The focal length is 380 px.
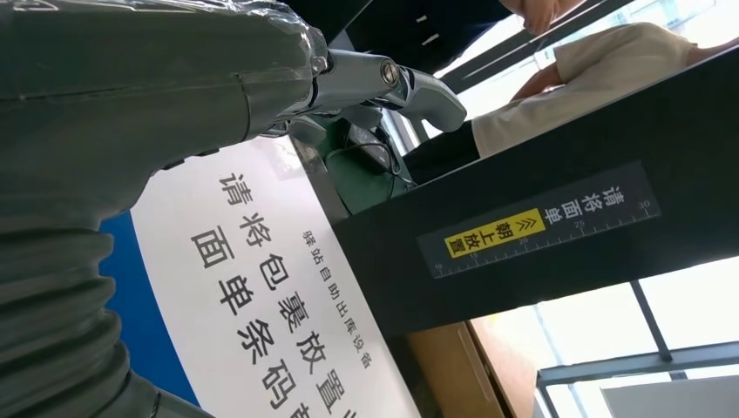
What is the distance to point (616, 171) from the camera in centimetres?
29.5

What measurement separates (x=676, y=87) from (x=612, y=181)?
7.7 cm

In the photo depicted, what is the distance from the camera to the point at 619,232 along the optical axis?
0.994 ft

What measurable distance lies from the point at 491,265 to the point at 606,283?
9.6 cm

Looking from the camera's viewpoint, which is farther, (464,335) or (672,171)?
(464,335)

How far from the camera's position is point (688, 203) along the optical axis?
27.9 centimetres

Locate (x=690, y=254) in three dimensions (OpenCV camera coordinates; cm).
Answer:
(24.5, 3.3, 28.5)

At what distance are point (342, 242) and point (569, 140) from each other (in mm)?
246

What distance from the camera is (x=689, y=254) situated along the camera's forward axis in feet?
0.936

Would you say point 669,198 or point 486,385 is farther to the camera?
point 486,385

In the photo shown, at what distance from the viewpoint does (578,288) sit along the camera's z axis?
0.326 metres

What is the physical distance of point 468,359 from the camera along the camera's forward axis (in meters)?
0.450

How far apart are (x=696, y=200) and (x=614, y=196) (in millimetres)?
52

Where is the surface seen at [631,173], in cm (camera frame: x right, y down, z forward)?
(20.3, -3.0, 29.1)

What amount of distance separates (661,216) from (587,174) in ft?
0.202

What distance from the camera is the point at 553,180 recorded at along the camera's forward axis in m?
0.317

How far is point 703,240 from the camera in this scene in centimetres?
28.0

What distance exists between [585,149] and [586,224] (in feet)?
0.205

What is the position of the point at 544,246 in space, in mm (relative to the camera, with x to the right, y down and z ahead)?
(153, 30, 331)

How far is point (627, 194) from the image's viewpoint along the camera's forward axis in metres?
0.295
